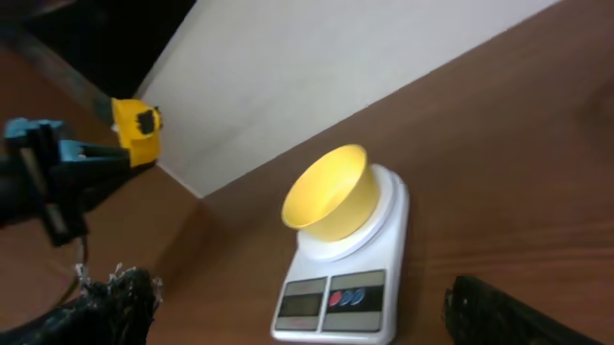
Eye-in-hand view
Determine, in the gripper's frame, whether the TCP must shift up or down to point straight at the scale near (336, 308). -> down
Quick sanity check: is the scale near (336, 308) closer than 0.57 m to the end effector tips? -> yes
